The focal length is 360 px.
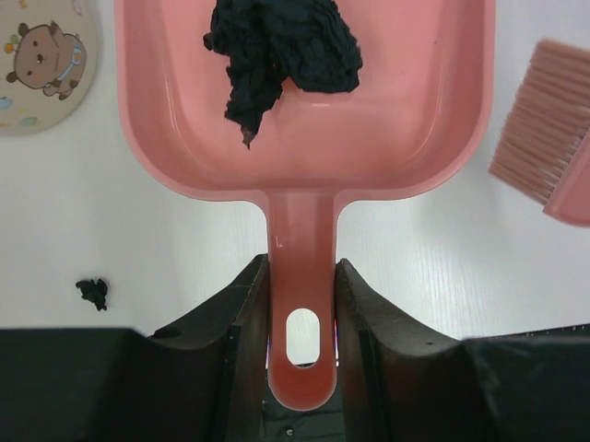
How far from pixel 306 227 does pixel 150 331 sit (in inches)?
14.95

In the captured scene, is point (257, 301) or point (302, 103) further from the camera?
point (302, 103)

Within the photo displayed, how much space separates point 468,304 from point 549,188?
189 millimetres

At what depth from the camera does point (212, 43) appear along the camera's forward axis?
151mm

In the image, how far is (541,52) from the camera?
0.864 ft

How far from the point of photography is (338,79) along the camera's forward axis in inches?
6.10

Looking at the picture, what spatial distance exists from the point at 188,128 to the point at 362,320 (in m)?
0.121

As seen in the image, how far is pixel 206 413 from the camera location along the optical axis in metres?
0.059

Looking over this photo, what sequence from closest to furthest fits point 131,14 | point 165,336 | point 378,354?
point 378,354 → point 165,336 → point 131,14

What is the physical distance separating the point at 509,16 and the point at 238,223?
0.398 meters

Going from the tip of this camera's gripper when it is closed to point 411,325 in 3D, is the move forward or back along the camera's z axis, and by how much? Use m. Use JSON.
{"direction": "back", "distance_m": 0.069}

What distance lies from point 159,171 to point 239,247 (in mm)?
301

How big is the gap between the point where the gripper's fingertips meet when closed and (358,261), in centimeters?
28.9

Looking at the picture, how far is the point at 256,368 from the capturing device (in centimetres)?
9.6

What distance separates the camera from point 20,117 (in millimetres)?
364

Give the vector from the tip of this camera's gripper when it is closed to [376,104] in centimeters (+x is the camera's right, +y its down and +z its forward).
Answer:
(3.3, -7.1, 0.9)

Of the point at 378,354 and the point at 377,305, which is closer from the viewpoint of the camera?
the point at 378,354

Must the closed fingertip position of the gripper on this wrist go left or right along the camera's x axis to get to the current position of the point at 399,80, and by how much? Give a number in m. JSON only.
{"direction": "right", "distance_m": 0.043}

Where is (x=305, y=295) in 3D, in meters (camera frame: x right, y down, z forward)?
(0.002, 0.027, 0.134)

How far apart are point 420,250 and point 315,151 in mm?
307

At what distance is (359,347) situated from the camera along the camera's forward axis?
71 millimetres

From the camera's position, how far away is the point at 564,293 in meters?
0.425

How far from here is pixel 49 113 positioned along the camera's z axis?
0.388 meters

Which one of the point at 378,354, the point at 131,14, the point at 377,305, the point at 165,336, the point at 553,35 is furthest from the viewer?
the point at 553,35

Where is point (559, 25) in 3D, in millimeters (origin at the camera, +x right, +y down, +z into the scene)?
(300, -227, 412)

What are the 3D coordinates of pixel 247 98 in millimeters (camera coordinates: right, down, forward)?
(-23, -54, 156)

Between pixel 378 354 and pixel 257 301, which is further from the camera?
pixel 257 301
